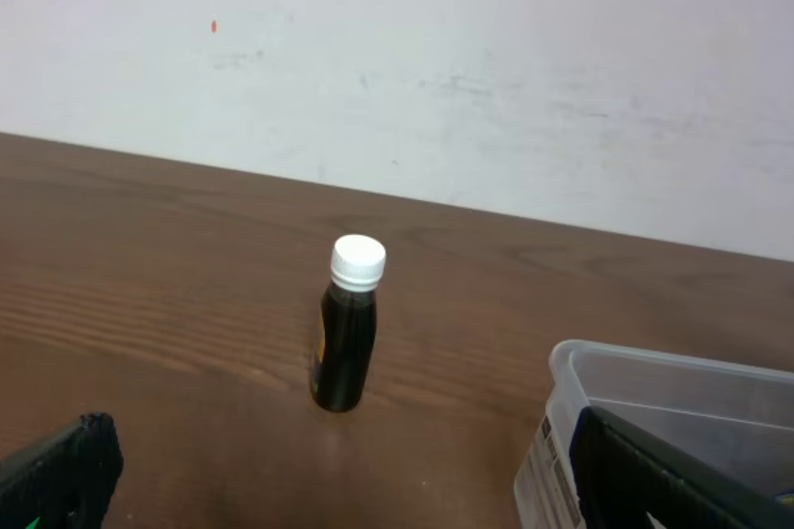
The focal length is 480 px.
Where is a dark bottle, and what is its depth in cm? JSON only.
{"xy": [358, 257], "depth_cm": 25.9}
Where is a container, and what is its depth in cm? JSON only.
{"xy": [718, 406], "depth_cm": 24.8}
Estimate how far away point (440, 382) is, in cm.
34.5
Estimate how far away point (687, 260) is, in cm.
57.5
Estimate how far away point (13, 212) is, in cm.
46.7
